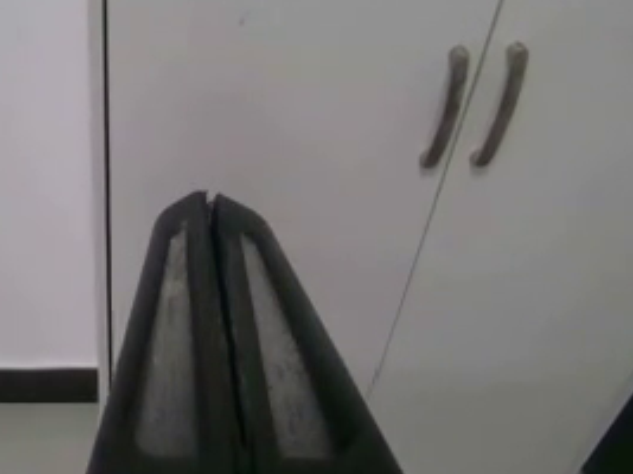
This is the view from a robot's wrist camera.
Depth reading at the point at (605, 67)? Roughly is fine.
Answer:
Somewhere near 0.54m.
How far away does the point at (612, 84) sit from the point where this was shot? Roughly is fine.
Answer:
About 0.56m.
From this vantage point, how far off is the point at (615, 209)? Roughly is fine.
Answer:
Approximately 0.63m.
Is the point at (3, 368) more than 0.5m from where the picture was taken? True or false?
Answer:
true
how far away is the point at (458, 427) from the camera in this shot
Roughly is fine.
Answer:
I'd estimate 0.78m.
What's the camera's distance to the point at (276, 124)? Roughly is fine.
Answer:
0.51m or so.
